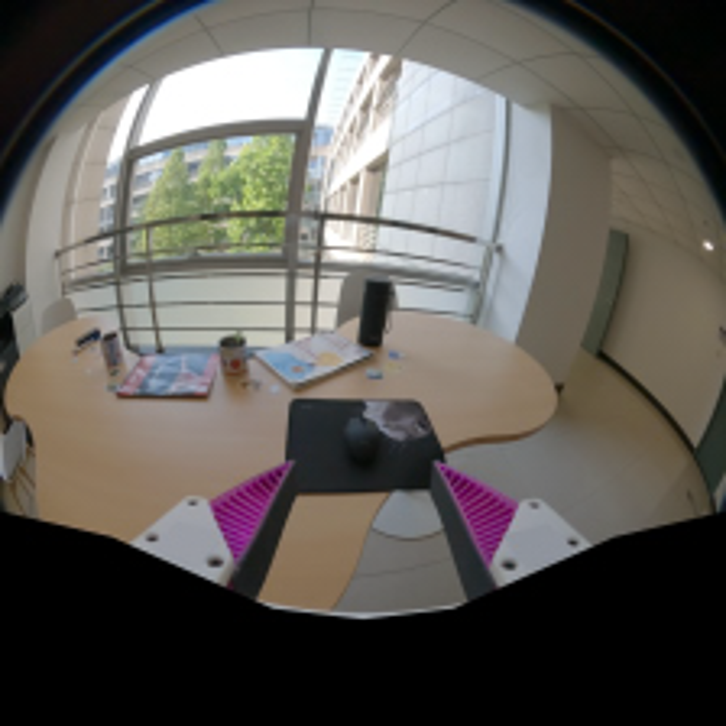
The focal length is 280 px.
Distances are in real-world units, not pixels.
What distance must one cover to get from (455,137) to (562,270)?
1929mm

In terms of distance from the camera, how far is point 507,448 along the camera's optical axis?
1.631 metres

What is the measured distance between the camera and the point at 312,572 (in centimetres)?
29.1

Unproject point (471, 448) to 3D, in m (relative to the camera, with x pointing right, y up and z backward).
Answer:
(0.669, -0.537, -1.613)

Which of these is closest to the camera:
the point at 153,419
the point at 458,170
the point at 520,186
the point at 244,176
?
the point at 153,419

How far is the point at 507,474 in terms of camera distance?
4.715ft

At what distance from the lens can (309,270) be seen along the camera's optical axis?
1878 mm

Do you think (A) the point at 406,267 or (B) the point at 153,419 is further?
(A) the point at 406,267

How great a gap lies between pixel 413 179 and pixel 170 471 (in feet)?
10.380

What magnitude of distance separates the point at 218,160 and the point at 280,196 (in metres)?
0.564

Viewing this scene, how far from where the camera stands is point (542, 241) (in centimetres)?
151.2

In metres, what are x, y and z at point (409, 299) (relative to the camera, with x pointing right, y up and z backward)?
(0.370, 0.496, -2.206)

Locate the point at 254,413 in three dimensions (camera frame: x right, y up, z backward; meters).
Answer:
(-0.226, -0.106, -0.552)

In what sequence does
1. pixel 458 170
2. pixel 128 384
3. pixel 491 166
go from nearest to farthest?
pixel 128 384
pixel 491 166
pixel 458 170

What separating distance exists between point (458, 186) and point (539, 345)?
69.76 inches

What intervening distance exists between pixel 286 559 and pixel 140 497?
0.266 meters

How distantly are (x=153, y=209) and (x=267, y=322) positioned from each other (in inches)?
51.98

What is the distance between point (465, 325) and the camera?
3.978 feet

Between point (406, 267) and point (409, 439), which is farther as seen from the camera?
point (406, 267)

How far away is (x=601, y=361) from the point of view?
3.414 meters

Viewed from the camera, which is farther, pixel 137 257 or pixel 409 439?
pixel 137 257

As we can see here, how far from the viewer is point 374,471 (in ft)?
1.527

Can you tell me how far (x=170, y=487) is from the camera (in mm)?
348
